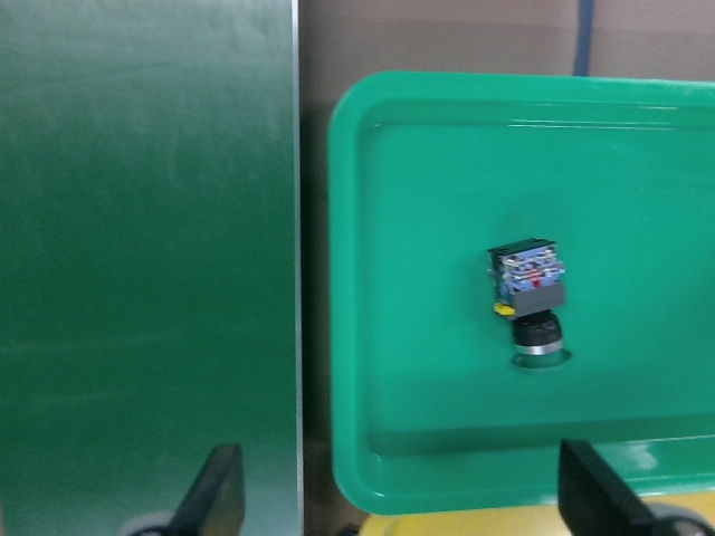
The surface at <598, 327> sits 34.5 centimetres from the camera.
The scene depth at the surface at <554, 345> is 30.5 centimetres.
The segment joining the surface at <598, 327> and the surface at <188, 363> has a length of 26.0 centimetres.
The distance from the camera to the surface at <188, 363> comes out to 24.7 centimetres.
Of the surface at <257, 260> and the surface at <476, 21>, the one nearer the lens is the surface at <257, 260>.
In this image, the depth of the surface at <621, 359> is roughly 35.1 centimetres.
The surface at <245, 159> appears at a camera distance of 23.2 centimetres.
